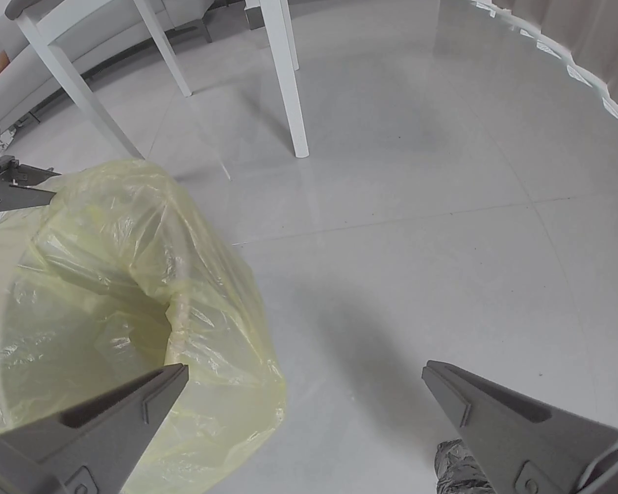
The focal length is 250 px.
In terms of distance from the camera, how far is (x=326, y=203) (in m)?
0.419

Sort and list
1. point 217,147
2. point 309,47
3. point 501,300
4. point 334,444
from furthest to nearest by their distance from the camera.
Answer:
point 309,47, point 217,147, point 501,300, point 334,444

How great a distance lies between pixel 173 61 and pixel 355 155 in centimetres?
58.6

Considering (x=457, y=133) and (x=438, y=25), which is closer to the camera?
(x=457, y=133)

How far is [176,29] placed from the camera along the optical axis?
0.773 metres

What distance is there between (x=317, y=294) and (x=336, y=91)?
0.492 metres

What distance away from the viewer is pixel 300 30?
781 millimetres

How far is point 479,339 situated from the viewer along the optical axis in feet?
0.972

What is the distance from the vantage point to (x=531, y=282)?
12.33 inches

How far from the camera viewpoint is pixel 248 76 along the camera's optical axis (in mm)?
653

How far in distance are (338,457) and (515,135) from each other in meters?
0.679

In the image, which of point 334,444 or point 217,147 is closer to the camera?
point 334,444

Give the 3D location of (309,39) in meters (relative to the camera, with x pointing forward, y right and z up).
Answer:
(0.725, 0.006, 0.714)

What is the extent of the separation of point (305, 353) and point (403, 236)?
0.224 m

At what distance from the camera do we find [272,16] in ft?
0.801

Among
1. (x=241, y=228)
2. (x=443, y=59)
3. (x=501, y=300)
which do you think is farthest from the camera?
(x=443, y=59)

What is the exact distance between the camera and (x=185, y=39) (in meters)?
0.961

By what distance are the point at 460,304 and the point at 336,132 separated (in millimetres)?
390

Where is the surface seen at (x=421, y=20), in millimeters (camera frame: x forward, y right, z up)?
(752, 458, 899)

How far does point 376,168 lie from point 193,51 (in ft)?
3.324

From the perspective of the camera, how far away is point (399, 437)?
26.1cm

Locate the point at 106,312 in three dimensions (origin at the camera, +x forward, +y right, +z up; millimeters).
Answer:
(194, -190, -63)

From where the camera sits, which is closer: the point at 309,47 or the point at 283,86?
the point at 283,86
